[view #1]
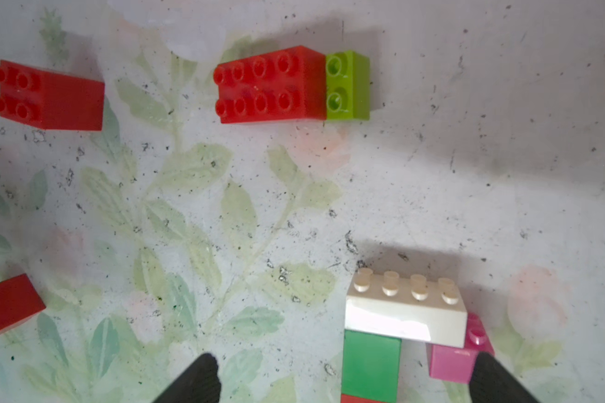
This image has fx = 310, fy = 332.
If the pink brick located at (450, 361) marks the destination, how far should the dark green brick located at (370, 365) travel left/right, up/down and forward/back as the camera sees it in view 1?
Right 4.2 cm, up 0.7 cm, back 1.0 cm.
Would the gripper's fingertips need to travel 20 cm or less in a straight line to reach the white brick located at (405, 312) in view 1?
Yes.
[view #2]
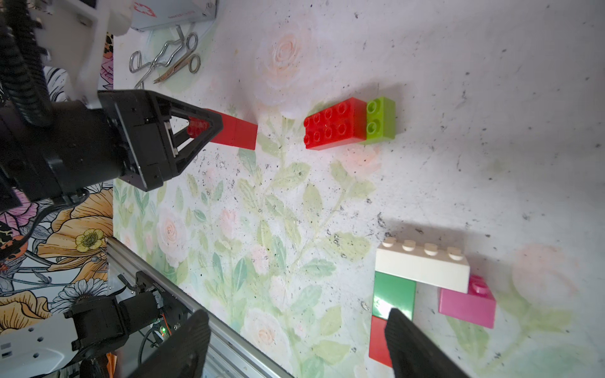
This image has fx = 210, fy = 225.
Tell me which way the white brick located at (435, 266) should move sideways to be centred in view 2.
Left.
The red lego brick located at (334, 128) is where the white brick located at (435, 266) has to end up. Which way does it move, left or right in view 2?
Left.
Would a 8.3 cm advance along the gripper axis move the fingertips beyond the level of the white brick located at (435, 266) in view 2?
Yes.
